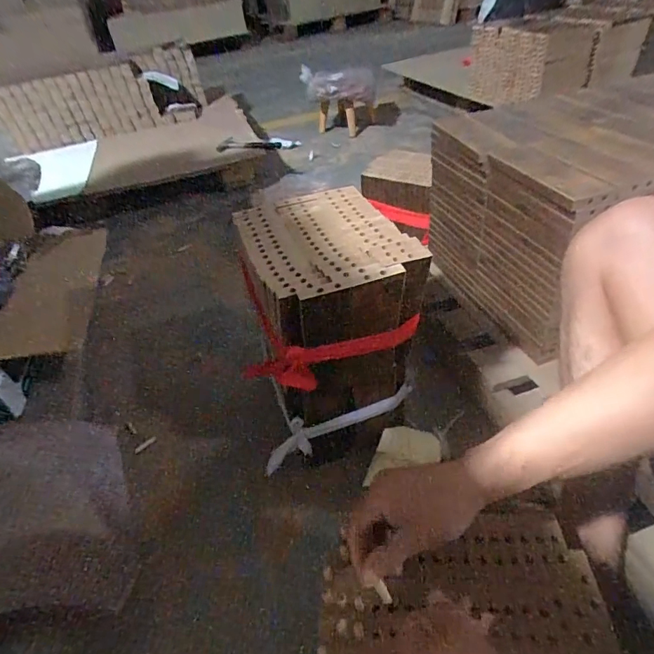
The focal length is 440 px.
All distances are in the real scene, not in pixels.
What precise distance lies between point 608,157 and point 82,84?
1.637 m

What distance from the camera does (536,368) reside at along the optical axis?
28.13 inches

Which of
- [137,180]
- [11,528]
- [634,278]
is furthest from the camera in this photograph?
[137,180]

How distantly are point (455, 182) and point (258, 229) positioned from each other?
37.3cm

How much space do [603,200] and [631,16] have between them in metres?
1.260

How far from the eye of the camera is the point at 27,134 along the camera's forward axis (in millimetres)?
1615

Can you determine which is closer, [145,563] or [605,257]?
[605,257]

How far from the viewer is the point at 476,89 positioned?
1.607 meters

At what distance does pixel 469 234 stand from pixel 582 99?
0.300 metres

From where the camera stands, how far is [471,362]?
2.479 ft

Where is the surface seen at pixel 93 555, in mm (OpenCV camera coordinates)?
(-322, 316, 608)

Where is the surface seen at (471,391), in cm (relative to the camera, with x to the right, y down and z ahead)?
(23.8, 10.5, 72.3)

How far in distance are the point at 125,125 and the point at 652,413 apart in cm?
188.6

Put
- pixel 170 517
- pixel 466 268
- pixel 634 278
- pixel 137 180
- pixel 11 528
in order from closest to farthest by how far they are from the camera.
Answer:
pixel 634 278 < pixel 11 528 < pixel 170 517 < pixel 466 268 < pixel 137 180

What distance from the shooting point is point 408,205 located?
1.177 metres

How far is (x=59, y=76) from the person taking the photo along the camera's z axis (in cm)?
148.0

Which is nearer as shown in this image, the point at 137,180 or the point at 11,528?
the point at 11,528

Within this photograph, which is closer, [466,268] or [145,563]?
[145,563]

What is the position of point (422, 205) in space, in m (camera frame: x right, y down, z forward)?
(0.252, -0.321, 1.166)

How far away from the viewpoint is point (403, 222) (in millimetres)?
1200

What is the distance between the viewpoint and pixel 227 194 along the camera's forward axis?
158.6 centimetres

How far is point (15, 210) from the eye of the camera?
812 millimetres

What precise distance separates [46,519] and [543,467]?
623mm
